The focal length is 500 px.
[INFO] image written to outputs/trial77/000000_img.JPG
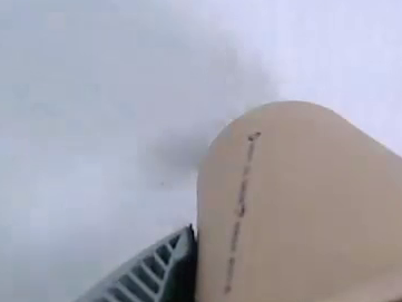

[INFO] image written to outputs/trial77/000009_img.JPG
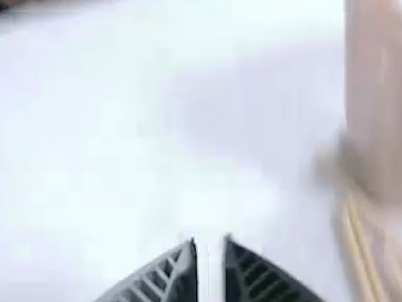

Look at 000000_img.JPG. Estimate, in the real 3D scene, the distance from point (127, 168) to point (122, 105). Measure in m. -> 0.023 m
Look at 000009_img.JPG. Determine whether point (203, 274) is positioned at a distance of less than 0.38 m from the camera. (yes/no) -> yes
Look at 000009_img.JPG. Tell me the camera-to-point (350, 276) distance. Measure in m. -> 0.279 m
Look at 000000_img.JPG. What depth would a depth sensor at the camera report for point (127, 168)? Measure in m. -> 0.183 m
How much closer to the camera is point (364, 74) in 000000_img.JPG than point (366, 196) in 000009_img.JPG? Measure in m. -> 0.138 m
